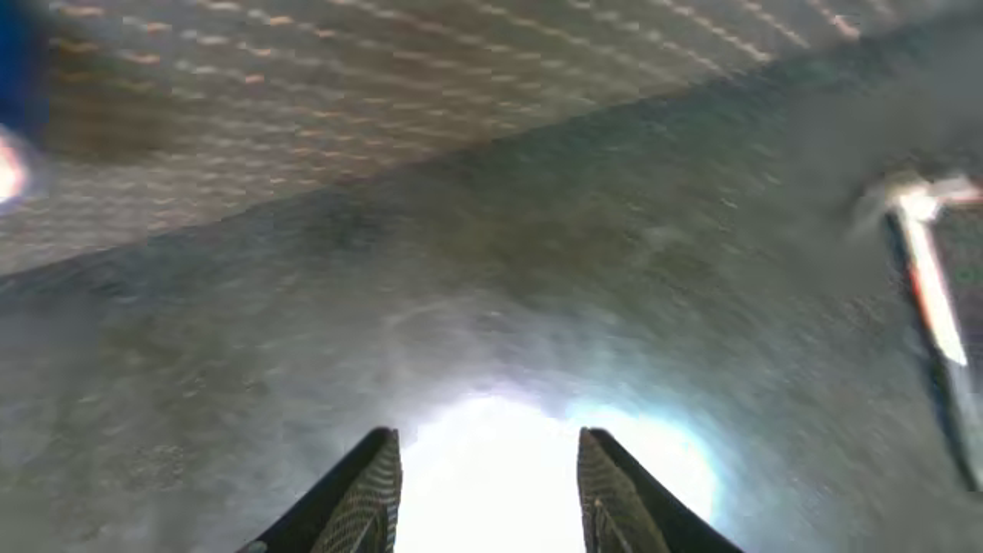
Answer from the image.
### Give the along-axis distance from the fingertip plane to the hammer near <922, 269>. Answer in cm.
18.3 cm ahead.

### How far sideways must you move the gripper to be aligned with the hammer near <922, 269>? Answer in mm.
241 mm right to line up with the hammer near <922, 269>.

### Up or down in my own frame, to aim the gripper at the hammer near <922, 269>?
In the end effector's frame, the vertical direction toward the hammer near <922, 269> is down.

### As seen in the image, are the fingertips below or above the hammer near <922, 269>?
The fingertips appear below the hammer near <922, 269> in the image.

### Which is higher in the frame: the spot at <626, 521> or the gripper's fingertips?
In the frame, the gripper's fingertips appear higher than the spot at <626, 521>.

